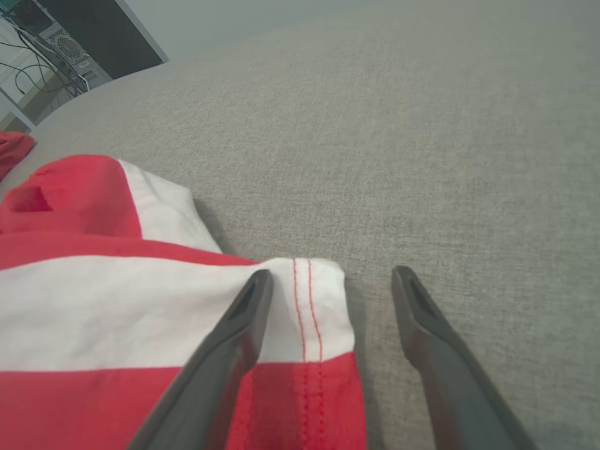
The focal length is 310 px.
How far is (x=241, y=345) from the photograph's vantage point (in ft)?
0.254

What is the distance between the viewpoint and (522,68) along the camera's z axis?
13.7 centimetres

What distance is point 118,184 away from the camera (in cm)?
16.2

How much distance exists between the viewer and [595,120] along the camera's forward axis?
10.7 cm

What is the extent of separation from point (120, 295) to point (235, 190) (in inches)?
3.04

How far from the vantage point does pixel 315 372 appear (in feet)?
0.308

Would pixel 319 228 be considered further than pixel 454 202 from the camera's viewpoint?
Yes

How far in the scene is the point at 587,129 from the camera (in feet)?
0.349

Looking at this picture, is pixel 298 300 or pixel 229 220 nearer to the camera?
pixel 298 300

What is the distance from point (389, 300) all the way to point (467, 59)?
0.135 m

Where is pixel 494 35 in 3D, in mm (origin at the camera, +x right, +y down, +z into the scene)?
(102, -101, 160)

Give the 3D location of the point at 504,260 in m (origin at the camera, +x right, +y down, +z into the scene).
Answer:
(0.066, 0.011, 0.094)

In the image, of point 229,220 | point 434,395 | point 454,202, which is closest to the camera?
point 434,395

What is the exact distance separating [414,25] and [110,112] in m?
0.295

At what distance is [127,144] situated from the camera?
264 mm

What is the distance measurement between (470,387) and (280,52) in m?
0.262

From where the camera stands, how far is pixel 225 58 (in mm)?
297

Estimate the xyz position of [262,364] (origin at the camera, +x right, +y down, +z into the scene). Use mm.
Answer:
(-12, 45, 99)

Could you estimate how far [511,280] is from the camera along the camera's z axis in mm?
90

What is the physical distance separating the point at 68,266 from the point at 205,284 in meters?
0.057

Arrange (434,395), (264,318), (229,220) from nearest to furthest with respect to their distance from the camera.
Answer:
(434,395), (264,318), (229,220)

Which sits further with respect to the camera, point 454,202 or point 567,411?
point 454,202
